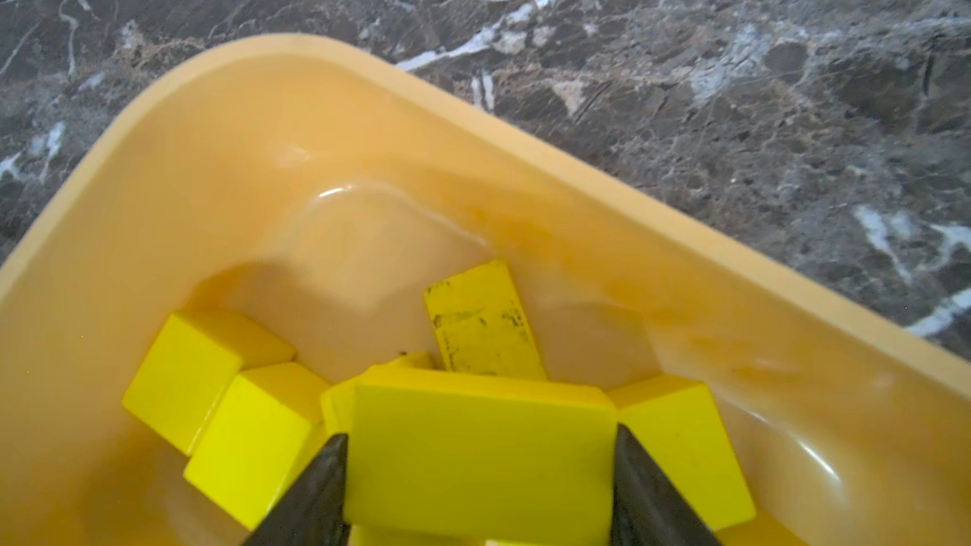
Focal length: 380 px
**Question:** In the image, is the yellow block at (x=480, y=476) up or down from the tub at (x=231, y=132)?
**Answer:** down

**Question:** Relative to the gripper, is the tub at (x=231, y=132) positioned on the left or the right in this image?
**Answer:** left

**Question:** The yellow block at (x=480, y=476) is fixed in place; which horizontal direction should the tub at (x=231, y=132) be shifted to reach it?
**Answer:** right

